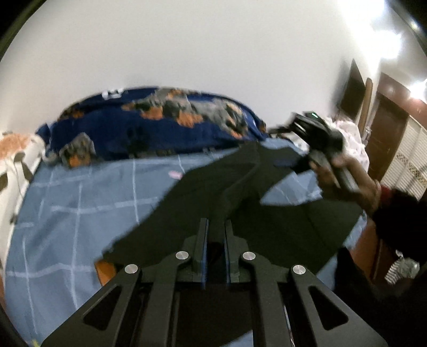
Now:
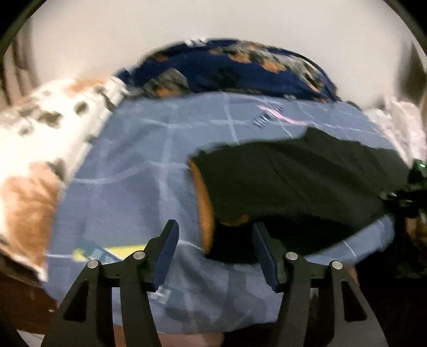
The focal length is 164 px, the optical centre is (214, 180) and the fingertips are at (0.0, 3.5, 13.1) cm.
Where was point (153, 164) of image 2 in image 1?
[64, 267]
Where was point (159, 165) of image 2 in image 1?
[69, 268]
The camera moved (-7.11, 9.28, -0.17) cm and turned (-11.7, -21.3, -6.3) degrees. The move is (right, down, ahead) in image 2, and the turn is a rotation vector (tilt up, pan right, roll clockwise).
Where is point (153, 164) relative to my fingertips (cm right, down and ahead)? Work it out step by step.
Same point in image 1: (64, 267)
Lens distortion: too large to triangulate
Depth by eye ~ 23.8 cm
Right of the camera ~ -9.2 cm
Down from the camera ~ -2.4 cm
From the fingertips = (right, down, depth) - fingertips = (-9.2, -2.4, 23.8) - (0.0, 3.5, 13.1) = (-9.2, -5.9, 10.7) cm
Between the fingers? no
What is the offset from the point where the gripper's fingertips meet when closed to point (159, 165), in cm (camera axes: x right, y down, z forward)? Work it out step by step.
Same point in image 1: (69, 268)
Lens distortion: too large to triangulate
Depth by eye ~ 23.6 cm
Right of the camera ~ -8.1 cm
Down from the camera ~ -2.3 cm
From the fingertips = (right, down, depth) - fingertips = (-8.1, -2.3, 23.6) - (0.0, 3.5, 13.1) = (-8.1, -5.8, 10.5) cm
Between the fingers? no
